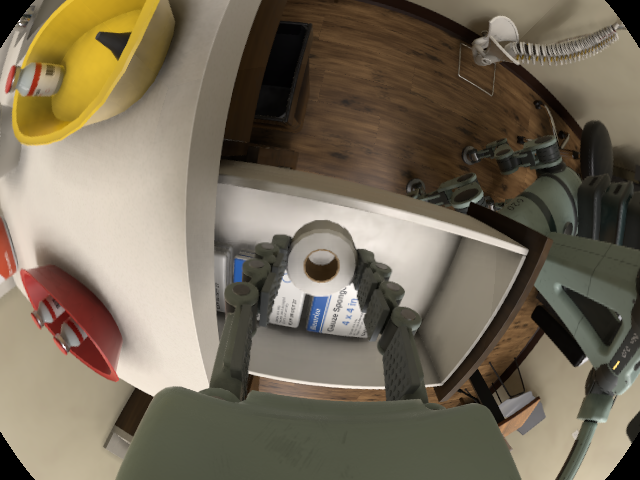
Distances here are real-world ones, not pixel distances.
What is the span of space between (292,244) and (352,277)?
4.7 centimetres

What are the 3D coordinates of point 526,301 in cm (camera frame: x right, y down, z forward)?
(165.1, 49.2, 120.9)

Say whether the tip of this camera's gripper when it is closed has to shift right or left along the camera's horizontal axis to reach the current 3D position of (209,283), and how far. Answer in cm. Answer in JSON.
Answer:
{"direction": "left", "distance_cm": 8.1}

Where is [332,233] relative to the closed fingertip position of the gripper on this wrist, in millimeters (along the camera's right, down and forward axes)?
(6, -23, -7)

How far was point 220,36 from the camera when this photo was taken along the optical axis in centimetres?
7.0

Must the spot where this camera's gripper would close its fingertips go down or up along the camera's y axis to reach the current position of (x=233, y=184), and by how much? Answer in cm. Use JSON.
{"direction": "up", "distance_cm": 5.9}

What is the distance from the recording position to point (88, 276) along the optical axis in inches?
4.60

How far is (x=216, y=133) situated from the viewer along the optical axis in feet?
0.356

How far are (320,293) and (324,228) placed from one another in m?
0.048

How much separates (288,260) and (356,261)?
0.149 feet

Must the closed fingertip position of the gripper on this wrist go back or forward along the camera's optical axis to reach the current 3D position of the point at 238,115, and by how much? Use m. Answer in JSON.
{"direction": "forward", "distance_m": 0.032}

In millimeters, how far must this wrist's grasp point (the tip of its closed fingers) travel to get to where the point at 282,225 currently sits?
156

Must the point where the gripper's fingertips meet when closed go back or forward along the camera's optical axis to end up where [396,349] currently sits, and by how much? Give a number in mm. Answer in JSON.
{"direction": "back", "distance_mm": 66}

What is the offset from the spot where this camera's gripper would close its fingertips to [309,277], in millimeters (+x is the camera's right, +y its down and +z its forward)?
(-9, 7, 4)

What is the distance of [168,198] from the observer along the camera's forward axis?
95mm

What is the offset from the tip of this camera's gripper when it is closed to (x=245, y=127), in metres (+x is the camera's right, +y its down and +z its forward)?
(-0.080, -0.137, 0.060)

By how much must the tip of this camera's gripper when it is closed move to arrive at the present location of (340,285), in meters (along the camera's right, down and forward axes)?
(0.013, 0.013, 0.006)

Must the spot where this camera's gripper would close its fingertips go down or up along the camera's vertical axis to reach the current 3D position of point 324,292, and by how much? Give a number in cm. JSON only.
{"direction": "down", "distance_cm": 1.9}

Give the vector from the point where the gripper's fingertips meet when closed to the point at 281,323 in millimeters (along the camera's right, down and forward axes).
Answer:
(-57, 103, 159)

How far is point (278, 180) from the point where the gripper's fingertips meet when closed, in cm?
7.2
